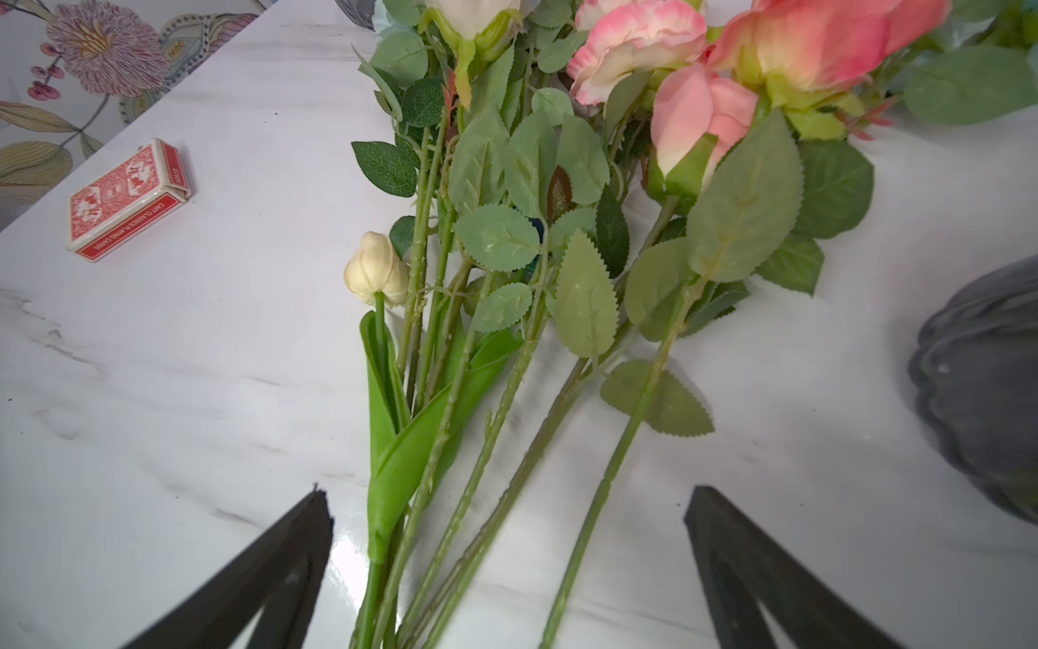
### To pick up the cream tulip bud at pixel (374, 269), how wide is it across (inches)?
Around 1.4 in

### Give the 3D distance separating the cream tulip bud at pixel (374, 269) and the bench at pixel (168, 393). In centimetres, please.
Around 17.1 cm

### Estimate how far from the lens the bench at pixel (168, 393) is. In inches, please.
Around 9.5 in

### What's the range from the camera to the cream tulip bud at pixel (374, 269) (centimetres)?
Around 20.7 cm

